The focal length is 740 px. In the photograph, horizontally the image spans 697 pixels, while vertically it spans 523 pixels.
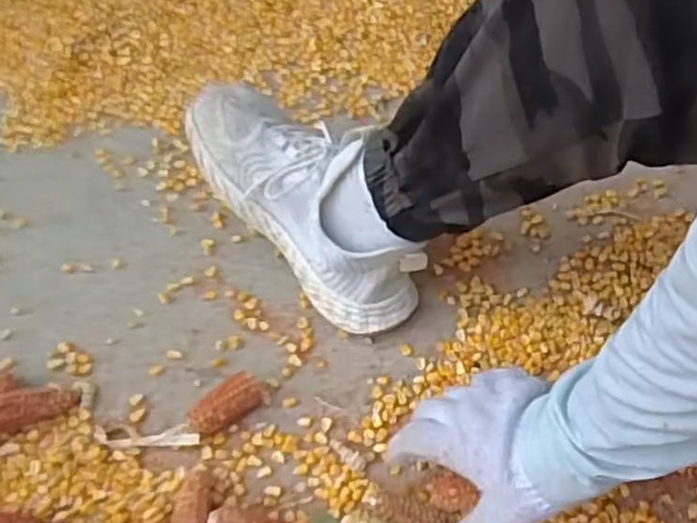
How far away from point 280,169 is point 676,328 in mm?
371

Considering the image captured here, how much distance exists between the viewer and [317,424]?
24.73 inches

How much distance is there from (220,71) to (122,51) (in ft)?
0.339

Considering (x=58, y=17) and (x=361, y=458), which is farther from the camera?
(x=58, y=17)

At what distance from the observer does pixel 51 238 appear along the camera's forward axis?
0.750 metres

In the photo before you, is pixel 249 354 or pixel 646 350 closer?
pixel 646 350

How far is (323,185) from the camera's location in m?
0.610

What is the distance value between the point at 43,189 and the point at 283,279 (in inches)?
10.23

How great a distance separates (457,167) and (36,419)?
1.287 feet

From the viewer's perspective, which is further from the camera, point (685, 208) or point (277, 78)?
point (277, 78)

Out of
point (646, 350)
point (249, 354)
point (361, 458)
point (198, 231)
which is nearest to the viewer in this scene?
point (646, 350)

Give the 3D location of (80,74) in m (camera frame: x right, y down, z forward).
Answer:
(-0.275, -0.198, 0.838)

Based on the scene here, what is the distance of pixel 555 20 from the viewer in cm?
41.4

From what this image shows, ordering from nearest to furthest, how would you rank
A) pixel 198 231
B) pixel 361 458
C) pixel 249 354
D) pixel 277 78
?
pixel 361 458, pixel 249 354, pixel 198 231, pixel 277 78

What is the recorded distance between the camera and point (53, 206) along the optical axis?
771mm

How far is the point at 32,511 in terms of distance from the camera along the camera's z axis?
595 mm

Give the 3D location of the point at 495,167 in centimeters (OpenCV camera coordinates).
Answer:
(10.1, -6.5, 49.6)

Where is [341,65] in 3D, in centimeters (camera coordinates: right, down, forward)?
(-0.4, -22.0, 83.9)

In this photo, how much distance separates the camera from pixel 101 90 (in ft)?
2.727

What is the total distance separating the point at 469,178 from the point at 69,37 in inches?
20.83

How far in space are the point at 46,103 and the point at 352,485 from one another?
1.692 ft

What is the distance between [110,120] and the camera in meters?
0.819

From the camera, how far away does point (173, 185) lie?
2.529 feet
